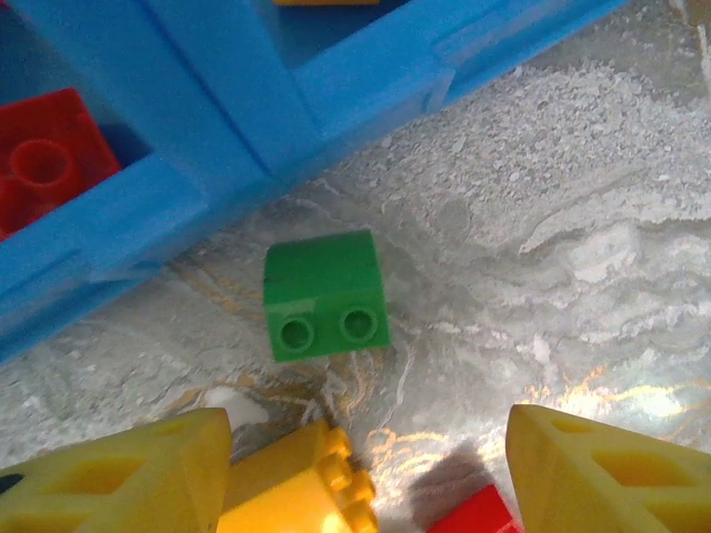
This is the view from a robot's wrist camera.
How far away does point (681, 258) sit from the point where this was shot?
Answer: 14.1 centimeters
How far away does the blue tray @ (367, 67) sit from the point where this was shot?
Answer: 8.2 centimeters
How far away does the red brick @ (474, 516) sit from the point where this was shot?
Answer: 13.2 centimeters
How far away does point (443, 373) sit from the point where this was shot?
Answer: 14.3 centimeters
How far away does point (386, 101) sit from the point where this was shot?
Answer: 8.4 centimeters
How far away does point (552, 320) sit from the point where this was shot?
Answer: 14.2 centimeters
